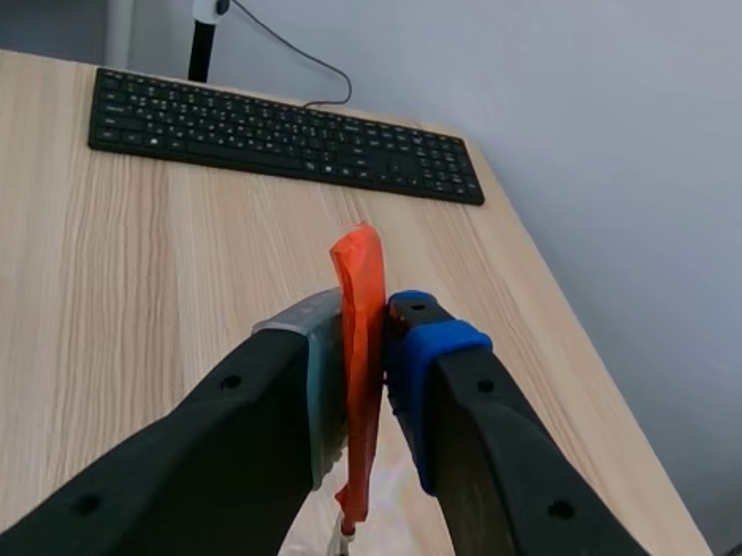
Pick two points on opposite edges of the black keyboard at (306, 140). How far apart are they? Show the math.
True size ≈ 41.2 cm
Endpoints: (92, 108), (472, 166)
Size in the image = sqrt((472 - 92)^2 + (166 - 108)^2) = 384 px
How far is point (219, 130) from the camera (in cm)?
62.2
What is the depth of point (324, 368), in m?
0.109
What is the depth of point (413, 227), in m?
0.660
